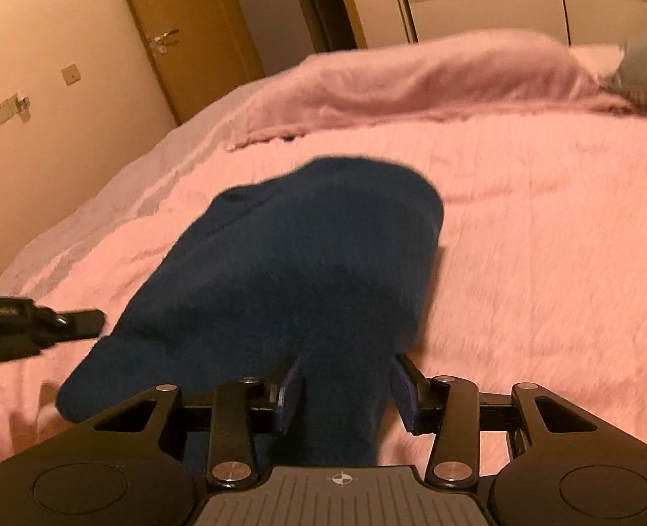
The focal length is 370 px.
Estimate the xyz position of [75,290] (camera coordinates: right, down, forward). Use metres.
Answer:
(-0.337, 0.035, 0.428)

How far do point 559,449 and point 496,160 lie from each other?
44.2 cm

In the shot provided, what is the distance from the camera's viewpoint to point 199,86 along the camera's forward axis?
72.41 inches

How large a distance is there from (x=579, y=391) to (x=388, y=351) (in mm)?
115

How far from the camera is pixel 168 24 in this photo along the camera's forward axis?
1577 mm

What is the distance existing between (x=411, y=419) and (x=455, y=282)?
0.200 meters

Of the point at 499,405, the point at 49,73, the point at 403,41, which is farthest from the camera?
the point at 403,41

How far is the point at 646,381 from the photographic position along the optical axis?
0.150 meters

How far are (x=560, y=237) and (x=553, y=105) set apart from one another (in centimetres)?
36.7

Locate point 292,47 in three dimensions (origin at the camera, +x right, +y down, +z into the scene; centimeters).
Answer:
(-29.8, -192.6, 296.1)

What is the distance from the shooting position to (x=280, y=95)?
0.693m

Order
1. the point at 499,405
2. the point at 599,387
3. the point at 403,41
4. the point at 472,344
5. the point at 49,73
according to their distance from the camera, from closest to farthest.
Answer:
the point at 499,405 < the point at 599,387 < the point at 472,344 < the point at 49,73 < the point at 403,41

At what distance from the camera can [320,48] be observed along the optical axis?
2.938 metres

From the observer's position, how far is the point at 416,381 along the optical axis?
9.9 centimetres

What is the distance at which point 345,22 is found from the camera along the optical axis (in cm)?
280.0

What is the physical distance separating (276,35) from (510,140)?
3.172m

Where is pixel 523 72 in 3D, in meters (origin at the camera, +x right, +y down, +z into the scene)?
(0.338, -0.330, 0.515)

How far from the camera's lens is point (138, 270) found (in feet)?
1.441

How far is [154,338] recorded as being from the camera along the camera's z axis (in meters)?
0.186

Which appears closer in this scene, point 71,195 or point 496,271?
point 496,271

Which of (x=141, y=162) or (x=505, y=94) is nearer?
(x=505, y=94)

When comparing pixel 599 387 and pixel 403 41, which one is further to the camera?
pixel 403 41

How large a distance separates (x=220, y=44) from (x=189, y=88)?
386 millimetres
